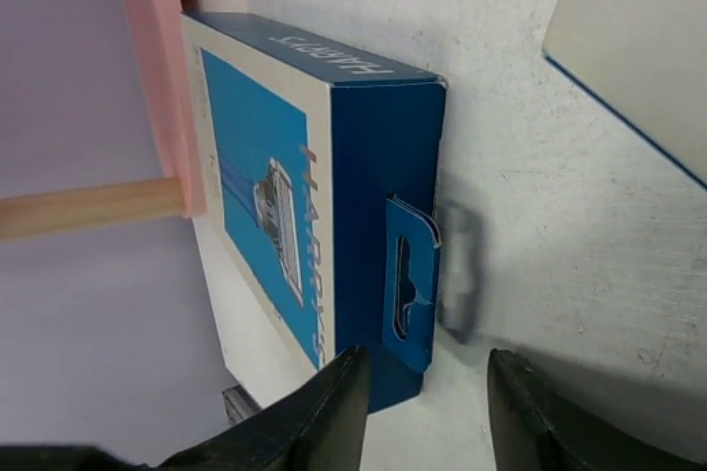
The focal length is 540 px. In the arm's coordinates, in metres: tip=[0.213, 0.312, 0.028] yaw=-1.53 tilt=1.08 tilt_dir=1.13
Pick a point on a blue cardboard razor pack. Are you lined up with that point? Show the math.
Blue cardboard razor pack: at (320, 130)
Where the gripper would land, going straight down: (481, 333)
Gap right in the picture: about -0.029 m
Gap up in the picture: about 0.056 m
Picture right, in the arm's axes = (cos(yaw), sin(yaw)) = (cos(-1.53), sin(-1.53)) = (0.041, -0.999)
Picture up, in the arm's axes = (-sin(yaw), cos(yaw)) = (0.999, 0.041)
Move = gap right * picture right + gap up * picture up = -0.029 * (0.041, -0.999) + 0.056 * (0.999, 0.041) = (0.055, 0.031) m
New position = tip + move = (0.213, 0.312) + (0.055, 0.031) = (0.268, 0.343) m
Length of the move = sqrt(0.055^2 + 0.031^2) = 0.063 m
Lined up (within 0.02 m)? 0.063 >= 0.02, so no
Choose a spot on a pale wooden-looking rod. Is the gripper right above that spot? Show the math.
Pale wooden-looking rod: at (148, 199)
Where the gripper would land, going straight down: (481, 333)
Gap right in the picture: about -0.348 m
Gap up in the picture: about -0.039 m (as if seen from straight overhead; perspective puts the point's pixel above the landing spot)
Picture right, in the arm's axes = (cos(yaw), sin(yaw)) = (cos(-1.53), sin(-1.53)) = (0.041, -0.999)
Picture up, in the arm's axes = (-sin(yaw), cos(yaw)) = (0.999, 0.041)
Move = gap right * picture right + gap up * picture up = -0.348 * (0.041, -0.999) + (-0.039) * (0.999, 0.041) = (-0.053, 0.346) m
New position = tip + move = (0.213, 0.312) + (-0.053, 0.346) = (0.160, 0.658) m
Length of the move = sqrt((-0.053)^2 + 0.346^2) = 0.350 m
Lined up (within 0.02 m)? 0.350 >= 0.02, so no
